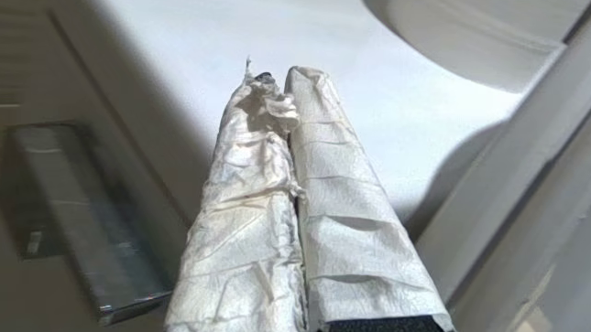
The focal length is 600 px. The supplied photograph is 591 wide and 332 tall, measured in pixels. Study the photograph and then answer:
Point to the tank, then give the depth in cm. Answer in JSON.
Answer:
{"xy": [222, 26], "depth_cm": 26.4}

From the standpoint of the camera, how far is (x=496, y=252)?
189 mm

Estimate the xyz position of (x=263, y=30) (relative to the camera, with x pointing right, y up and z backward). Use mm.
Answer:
(-15, 64, -278)

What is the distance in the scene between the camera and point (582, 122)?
7.09 inches

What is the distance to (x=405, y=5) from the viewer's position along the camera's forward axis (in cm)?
34.1

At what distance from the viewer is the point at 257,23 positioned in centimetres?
28.4

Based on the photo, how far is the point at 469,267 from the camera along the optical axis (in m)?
0.191

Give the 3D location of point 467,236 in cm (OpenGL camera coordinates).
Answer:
(5.2, -2.1, -18.9)

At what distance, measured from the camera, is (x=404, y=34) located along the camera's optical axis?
1.129 feet

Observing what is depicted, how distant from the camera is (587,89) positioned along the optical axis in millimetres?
177

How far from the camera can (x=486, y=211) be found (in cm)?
18.8
